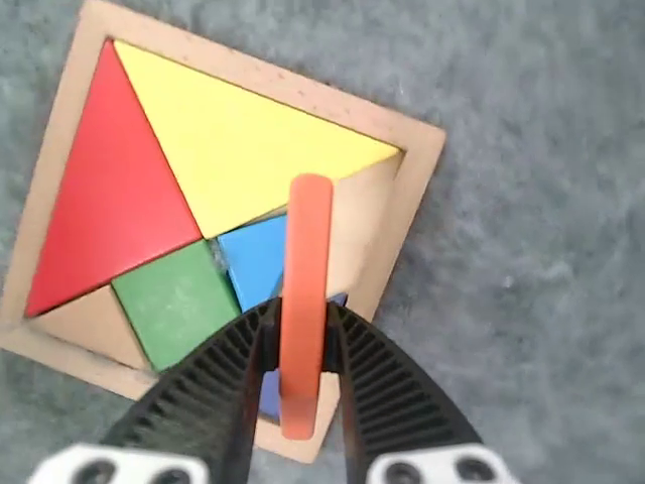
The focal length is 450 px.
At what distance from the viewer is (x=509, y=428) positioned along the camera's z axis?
0.518 ft

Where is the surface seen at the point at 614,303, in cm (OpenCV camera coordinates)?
(9.2, 2.0, 15.0)

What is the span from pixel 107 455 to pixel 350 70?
12.6cm

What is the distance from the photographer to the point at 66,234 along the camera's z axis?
0.505ft

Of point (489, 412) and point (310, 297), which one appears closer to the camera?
point (310, 297)

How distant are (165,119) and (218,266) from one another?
0.051 m

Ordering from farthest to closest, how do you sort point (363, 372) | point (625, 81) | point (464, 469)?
1. point (625, 81)
2. point (363, 372)
3. point (464, 469)

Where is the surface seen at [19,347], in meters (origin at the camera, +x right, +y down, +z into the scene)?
(-0.110, 0.037, 0.160)

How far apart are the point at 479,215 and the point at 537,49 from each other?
0.181ft

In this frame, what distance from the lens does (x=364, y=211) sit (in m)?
0.151

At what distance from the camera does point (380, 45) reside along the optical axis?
14.8 cm

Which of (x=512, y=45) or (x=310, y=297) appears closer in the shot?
(x=310, y=297)

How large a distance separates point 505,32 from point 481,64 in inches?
0.47

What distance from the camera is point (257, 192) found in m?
0.150

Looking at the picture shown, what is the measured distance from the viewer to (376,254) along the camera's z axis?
151 mm

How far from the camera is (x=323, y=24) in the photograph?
0.489ft

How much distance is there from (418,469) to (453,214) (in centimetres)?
9.4

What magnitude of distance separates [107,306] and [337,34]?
0.391 ft

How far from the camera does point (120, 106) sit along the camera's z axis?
0.148 metres

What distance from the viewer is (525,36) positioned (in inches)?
5.71

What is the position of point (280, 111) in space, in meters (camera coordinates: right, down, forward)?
(-0.017, -0.042, 0.146)

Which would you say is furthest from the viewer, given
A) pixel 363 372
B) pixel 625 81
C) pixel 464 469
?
pixel 625 81

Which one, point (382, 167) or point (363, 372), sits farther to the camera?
point (382, 167)
